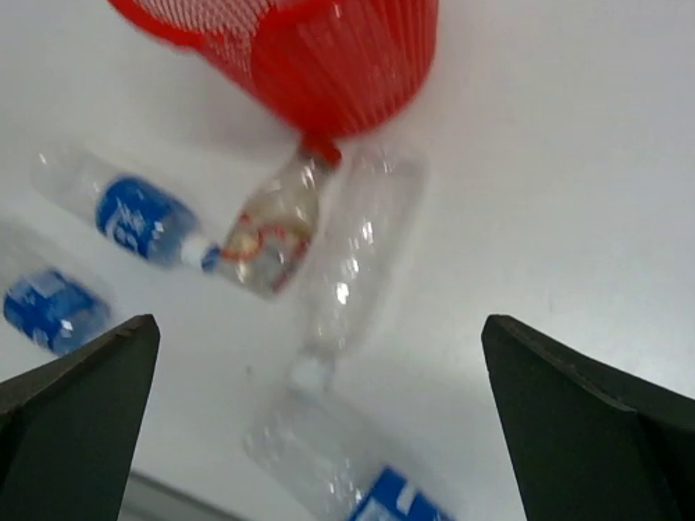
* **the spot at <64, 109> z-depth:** 58.7 centimetres
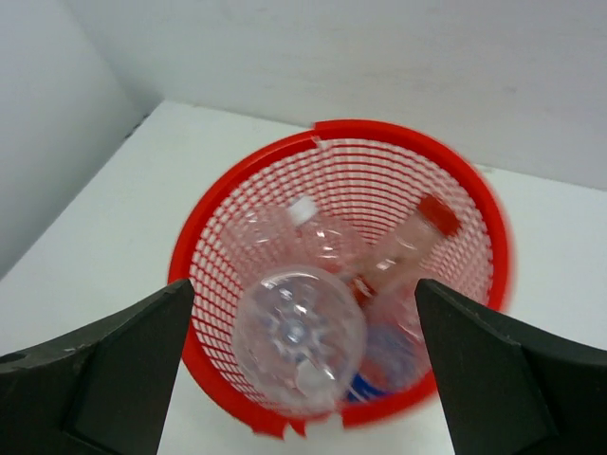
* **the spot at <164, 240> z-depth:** 58.3 centimetres
